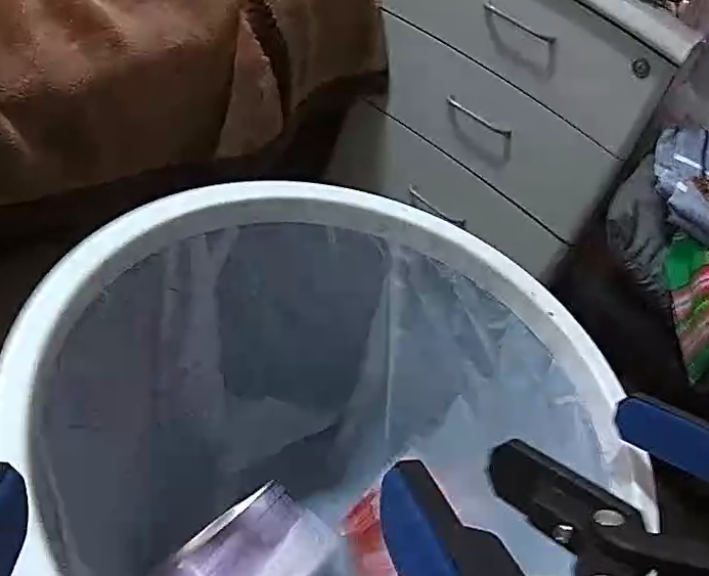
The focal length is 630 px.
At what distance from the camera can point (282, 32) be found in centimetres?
65.8

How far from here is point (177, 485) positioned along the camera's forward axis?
11.57 inches

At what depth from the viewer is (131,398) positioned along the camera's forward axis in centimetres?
25.2

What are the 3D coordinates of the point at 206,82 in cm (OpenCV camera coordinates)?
(-15.2, -22.2, 64.0)

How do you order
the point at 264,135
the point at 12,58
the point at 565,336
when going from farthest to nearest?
the point at 264,135, the point at 12,58, the point at 565,336

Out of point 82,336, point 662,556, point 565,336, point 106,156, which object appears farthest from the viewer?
point 106,156

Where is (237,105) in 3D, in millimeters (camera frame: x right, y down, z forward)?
(-124, -203, 674)

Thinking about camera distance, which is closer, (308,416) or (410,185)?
(308,416)

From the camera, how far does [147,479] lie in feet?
0.90

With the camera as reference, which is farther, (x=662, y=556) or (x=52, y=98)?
(x=52, y=98)

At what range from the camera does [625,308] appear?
19.60 inches

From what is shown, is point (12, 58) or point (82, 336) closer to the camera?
point (82, 336)

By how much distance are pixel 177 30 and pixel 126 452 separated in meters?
0.49

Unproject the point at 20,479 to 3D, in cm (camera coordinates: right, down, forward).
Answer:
(-6.1, 3.6, 10.2)

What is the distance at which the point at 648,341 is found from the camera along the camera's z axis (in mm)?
483

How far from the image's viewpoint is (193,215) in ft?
0.79

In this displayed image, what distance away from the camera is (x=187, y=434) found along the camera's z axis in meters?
0.30

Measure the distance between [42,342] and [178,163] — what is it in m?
0.53

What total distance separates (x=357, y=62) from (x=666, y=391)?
0.54 meters

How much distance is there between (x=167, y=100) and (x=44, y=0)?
16.7 centimetres

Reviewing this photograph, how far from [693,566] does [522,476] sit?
5.7 centimetres

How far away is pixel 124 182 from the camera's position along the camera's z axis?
62.8 centimetres
